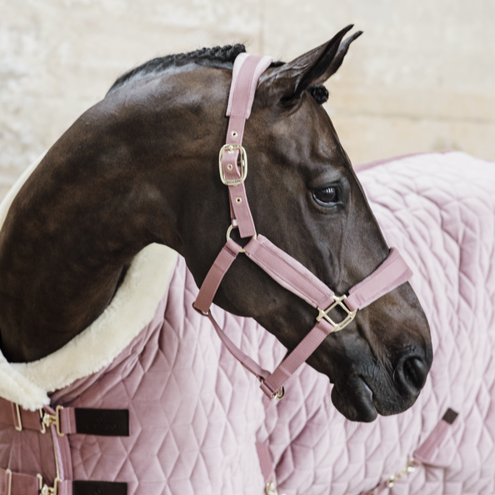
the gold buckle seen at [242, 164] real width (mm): 41
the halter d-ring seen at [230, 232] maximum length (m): 0.044
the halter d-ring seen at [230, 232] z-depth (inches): 48.0
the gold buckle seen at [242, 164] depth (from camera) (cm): 119.3
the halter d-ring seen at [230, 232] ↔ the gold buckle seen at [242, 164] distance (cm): 10.2
